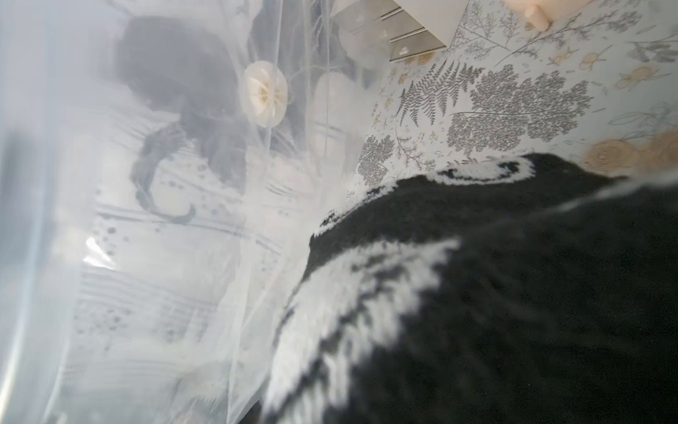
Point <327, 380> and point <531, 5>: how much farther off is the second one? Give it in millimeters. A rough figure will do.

261

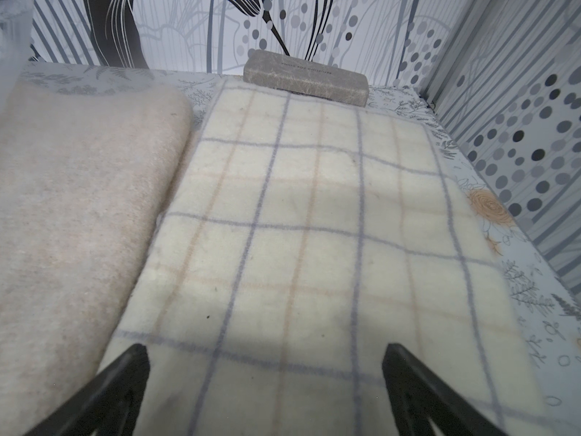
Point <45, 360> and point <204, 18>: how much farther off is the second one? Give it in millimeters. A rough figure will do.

247

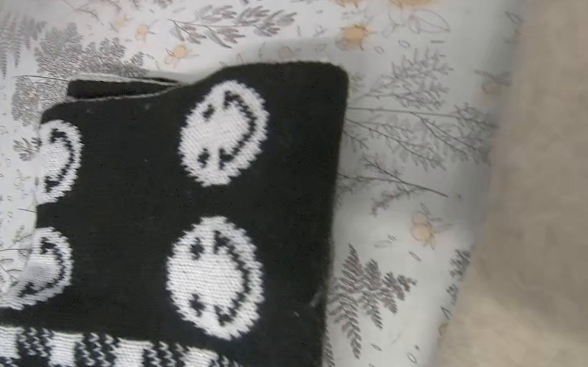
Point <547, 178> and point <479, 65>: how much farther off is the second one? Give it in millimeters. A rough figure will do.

58

